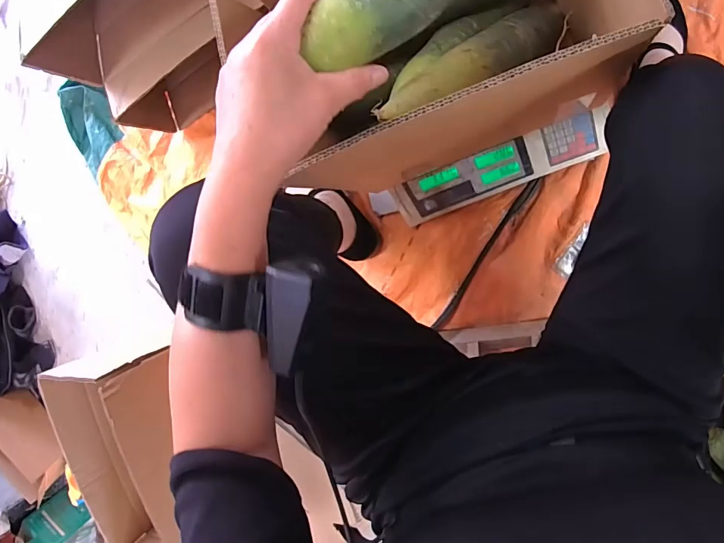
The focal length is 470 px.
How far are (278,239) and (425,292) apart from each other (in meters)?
0.363

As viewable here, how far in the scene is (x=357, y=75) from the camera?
276 millimetres

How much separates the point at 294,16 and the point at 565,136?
1.534ft

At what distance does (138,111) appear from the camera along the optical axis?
2.180 feet

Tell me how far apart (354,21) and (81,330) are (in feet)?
3.894

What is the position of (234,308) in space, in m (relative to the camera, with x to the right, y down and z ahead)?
(-0.077, 0.022, 0.273)

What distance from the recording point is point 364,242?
2.384 ft

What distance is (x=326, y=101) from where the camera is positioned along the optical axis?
0.263 metres

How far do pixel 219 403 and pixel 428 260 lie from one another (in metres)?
0.484

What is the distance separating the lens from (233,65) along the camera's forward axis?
0.257 metres

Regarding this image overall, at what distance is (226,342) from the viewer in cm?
27.7

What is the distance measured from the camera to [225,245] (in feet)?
0.856

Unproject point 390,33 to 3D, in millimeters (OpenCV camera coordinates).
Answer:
(13, -147, 263)

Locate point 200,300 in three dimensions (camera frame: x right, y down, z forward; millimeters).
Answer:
(-96, 17, 265)

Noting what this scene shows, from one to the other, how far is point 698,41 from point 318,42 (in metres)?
0.682

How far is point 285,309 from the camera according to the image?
0.261 m

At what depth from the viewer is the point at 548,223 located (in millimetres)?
671
